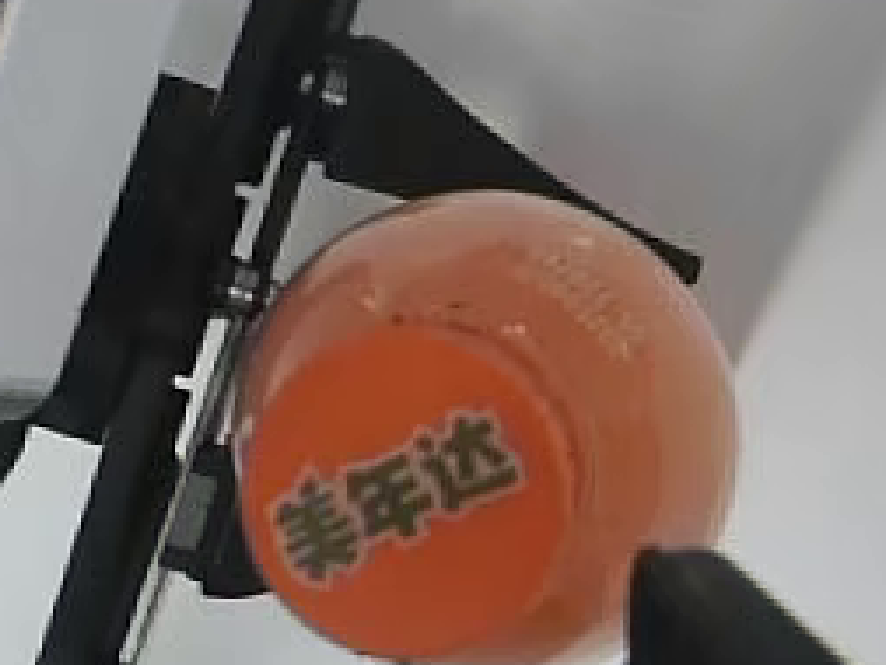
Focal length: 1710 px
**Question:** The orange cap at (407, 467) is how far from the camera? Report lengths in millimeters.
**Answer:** 152mm

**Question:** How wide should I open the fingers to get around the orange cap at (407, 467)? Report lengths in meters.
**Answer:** 0.030m

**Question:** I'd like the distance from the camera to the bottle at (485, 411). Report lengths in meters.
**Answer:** 0.150m

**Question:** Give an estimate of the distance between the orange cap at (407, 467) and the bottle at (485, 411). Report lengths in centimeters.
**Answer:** 0.8cm

